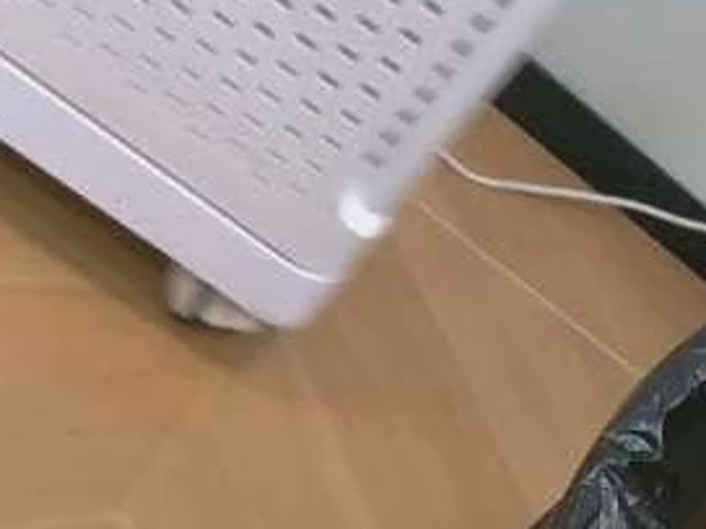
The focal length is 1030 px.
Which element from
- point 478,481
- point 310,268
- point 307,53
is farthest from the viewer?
point 478,481

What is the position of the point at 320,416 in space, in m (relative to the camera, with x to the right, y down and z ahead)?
(-0.018, 0.091, 0.607)

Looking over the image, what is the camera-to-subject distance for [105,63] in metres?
0.488

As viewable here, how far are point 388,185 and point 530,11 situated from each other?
109 mm

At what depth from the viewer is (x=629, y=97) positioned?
3.158 feet

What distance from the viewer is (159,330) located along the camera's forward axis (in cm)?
58.2

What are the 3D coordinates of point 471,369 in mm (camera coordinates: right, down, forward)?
(84, 75, 717)

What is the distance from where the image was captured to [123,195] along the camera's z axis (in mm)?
525

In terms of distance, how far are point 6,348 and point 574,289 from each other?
50.2 cm

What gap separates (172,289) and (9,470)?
0.149 metres

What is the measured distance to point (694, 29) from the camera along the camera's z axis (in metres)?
0.914

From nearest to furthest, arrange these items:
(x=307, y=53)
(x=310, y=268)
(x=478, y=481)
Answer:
(x=307, y=53), (x=310, y=268), (x=478, y=481)

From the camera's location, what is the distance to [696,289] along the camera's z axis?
39.63 inches

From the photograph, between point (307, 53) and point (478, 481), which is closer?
point (307, 53)

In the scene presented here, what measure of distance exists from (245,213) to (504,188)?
445 millimetres

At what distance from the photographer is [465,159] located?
911mm

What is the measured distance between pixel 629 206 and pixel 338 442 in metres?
0.497

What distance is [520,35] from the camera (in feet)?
1.446

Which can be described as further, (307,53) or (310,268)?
(310,268)

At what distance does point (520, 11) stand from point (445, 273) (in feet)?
1.192

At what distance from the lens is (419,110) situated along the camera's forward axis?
1.518 ft

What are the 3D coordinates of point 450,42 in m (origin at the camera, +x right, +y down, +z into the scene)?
(0.042, -0.091, 0.439)
